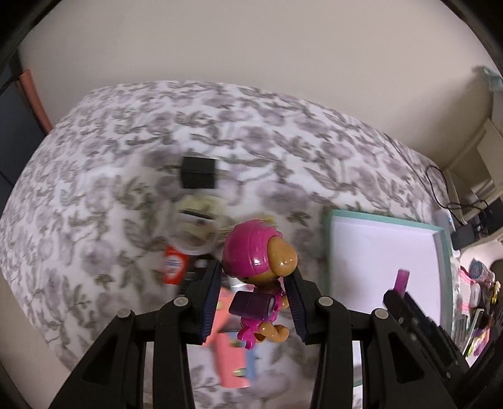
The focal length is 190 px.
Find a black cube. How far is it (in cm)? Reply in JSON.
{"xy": [199, 176], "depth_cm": 24.3}
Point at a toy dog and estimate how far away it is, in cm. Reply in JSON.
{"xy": [259, 251], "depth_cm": 9.5}
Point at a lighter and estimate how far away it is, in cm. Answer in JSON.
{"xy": [402, 279], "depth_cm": 13.5}
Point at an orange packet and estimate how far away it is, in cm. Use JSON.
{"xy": [174, 264], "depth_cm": 20.2}
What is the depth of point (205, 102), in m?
0.366
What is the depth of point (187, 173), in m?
0.235
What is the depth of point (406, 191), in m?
0.301
